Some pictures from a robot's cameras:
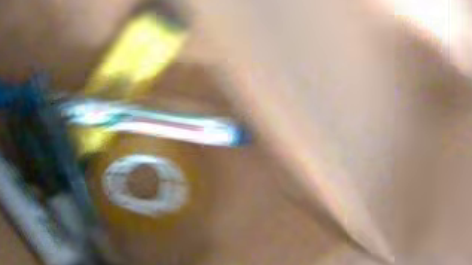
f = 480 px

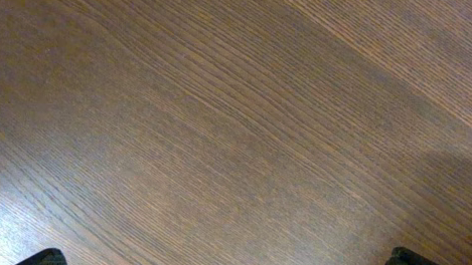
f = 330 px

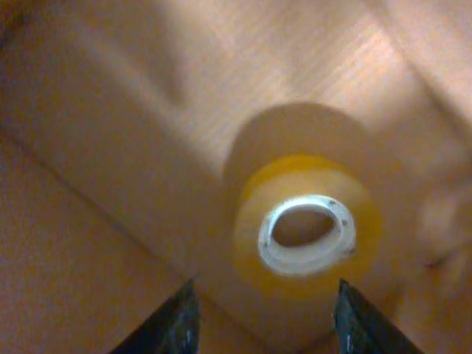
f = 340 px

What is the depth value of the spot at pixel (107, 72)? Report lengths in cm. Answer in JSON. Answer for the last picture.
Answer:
{"value_cm": 12.9}
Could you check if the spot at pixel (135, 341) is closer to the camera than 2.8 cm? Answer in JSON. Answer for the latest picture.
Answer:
{"value": false}
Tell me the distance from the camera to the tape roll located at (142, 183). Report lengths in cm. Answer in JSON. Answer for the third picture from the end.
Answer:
{"value_cm": 29.9}
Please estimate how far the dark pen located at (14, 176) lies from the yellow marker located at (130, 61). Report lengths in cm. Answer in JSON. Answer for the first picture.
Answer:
{"value_cm": 9.0}
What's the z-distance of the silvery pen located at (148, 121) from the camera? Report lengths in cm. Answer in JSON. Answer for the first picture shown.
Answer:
{"value_cm": 29.5}
